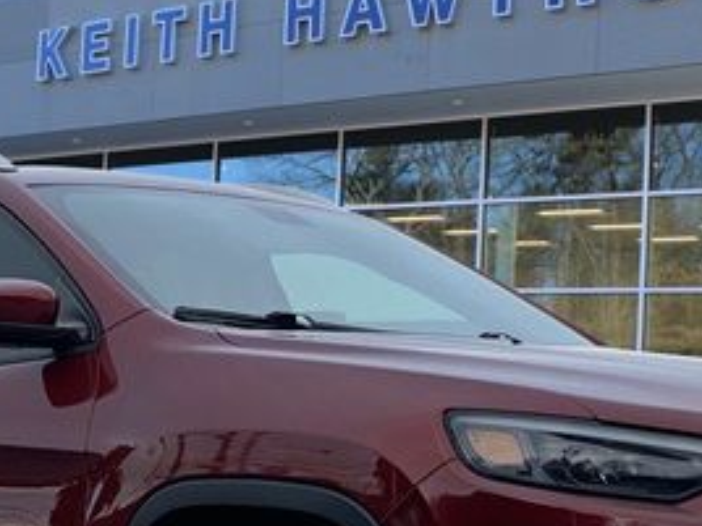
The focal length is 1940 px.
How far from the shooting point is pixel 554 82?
71.3 feet

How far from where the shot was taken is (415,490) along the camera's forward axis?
3.81 m

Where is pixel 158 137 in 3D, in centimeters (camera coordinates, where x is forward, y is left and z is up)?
(2697, 267, 174)

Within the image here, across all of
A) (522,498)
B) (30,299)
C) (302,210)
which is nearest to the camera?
(522,498)

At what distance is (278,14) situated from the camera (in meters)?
24.4

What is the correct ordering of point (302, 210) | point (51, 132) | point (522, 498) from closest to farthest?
point (522, 498), point (302, 210), point (51, 132)

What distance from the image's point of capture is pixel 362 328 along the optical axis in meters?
4.74

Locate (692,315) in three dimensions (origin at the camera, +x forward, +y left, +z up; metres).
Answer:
(21.76, -3.79, -0.59)

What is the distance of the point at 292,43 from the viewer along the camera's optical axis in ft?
79.1

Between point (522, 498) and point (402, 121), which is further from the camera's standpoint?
point (402, 121)

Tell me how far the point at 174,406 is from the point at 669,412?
1103mm

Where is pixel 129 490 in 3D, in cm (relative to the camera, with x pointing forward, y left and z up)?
(424, 49, -50)

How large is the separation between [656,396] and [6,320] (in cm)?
148

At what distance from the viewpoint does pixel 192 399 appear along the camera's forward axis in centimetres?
423

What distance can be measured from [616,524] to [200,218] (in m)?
1.84

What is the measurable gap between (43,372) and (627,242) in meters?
18.4

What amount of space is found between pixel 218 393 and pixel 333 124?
21.5m

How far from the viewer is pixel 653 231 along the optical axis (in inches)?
874

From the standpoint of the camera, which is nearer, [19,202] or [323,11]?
[19,202]

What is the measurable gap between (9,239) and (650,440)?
190 cm

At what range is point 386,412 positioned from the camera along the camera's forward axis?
12.9ft

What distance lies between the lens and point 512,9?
22.0 m

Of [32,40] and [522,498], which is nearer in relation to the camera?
[522,498]
